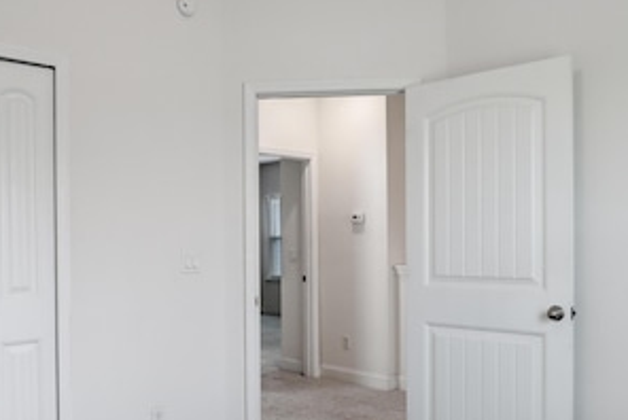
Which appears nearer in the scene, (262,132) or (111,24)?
(111,24)

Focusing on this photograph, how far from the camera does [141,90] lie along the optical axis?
3117 mm

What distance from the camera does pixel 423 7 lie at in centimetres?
350

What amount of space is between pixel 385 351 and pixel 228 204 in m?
2.48

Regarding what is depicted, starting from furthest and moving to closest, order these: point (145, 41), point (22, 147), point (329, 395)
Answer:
point (329, 395) > point (145, 41) > point (22, 147)

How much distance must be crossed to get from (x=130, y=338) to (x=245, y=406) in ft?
2.48

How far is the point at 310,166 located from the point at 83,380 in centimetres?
340

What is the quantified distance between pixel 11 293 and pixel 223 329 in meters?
1.16

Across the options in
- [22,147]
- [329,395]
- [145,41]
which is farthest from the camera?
[329,395]

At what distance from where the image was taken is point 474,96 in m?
3.17

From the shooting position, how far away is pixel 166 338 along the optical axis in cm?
317

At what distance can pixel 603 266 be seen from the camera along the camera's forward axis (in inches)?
116

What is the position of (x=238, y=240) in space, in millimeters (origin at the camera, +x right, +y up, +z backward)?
(-411, -167, -3403)

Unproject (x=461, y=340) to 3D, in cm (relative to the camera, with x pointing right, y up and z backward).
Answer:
(70, -64, -320)

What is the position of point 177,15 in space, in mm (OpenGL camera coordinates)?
(-712, 991, -3297)

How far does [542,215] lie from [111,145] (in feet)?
6.52

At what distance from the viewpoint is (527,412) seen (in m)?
2.99

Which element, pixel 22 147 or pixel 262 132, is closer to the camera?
pixel 22 147

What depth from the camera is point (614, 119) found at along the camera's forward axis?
2.94m

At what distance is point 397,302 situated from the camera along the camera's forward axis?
5.36m

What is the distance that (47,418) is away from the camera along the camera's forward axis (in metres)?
2.69

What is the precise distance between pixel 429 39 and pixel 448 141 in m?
0.61

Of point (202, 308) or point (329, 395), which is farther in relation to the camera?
point (329, 395)
